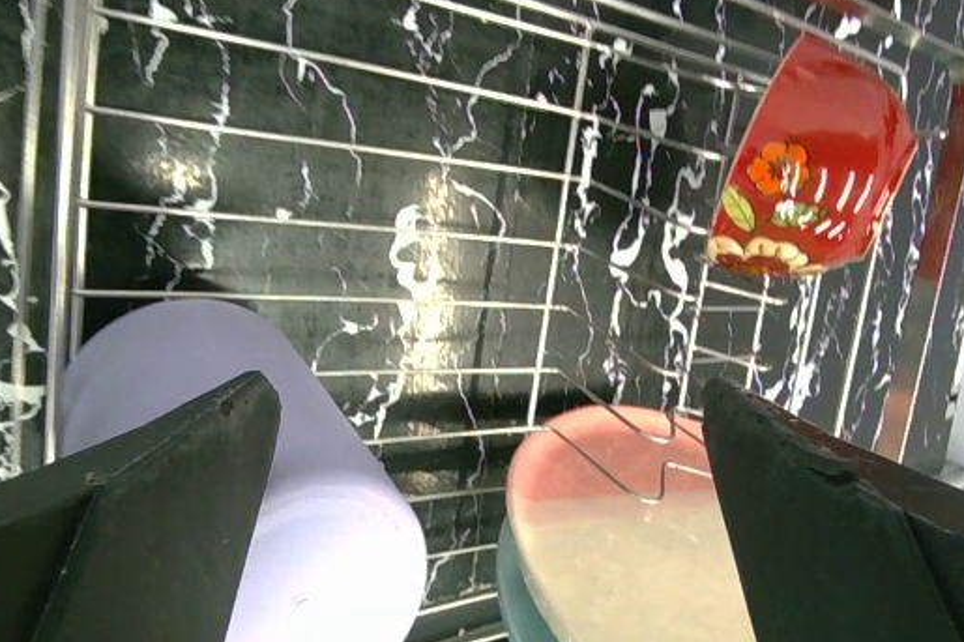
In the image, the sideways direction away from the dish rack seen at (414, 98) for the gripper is right.
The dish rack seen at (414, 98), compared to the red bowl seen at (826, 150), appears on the left side in the image.
